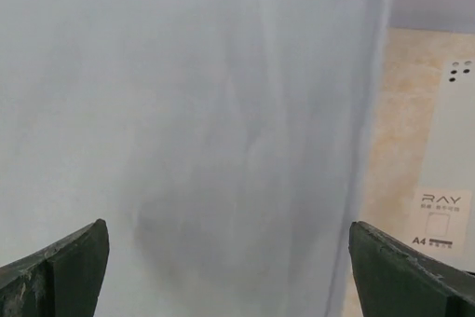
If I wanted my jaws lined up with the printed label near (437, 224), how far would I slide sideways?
218 millimetres to the right
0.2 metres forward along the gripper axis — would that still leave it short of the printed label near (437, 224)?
no
